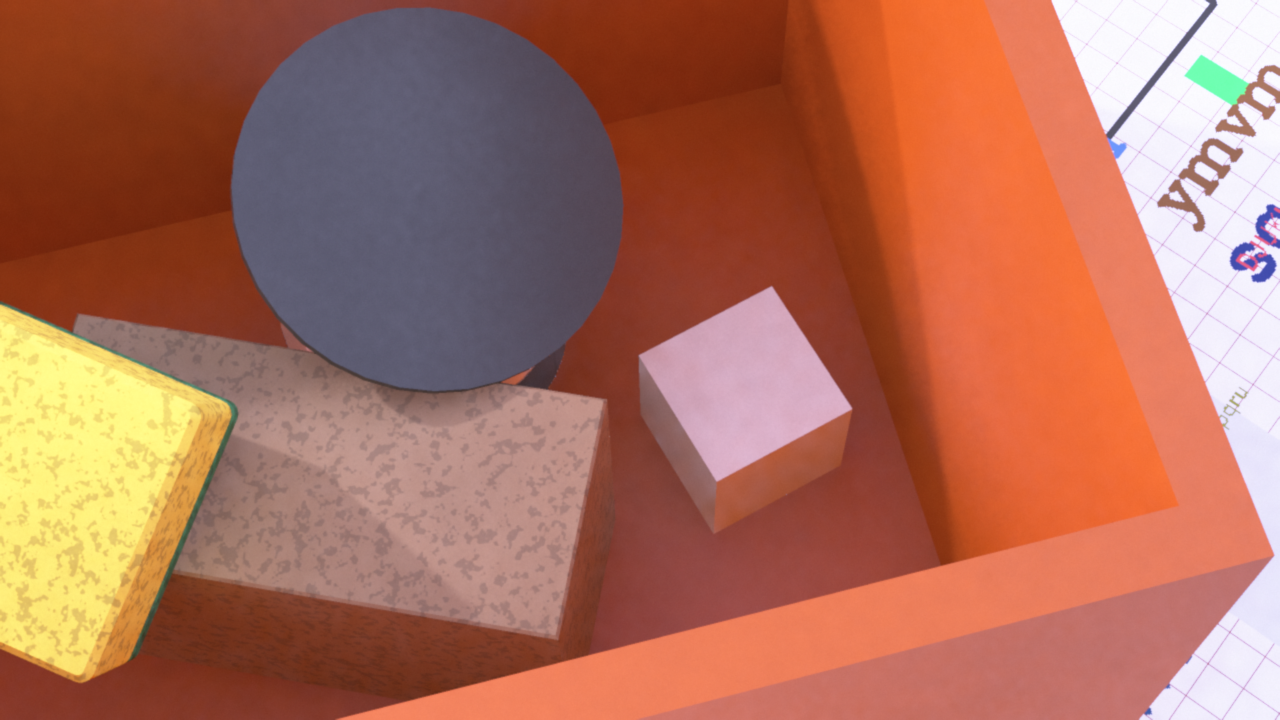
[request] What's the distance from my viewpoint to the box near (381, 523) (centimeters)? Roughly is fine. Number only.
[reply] 52
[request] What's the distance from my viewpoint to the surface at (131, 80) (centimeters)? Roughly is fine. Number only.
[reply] 59
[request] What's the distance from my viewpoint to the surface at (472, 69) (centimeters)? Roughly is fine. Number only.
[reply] 55
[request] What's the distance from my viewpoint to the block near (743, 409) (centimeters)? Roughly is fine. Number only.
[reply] 59
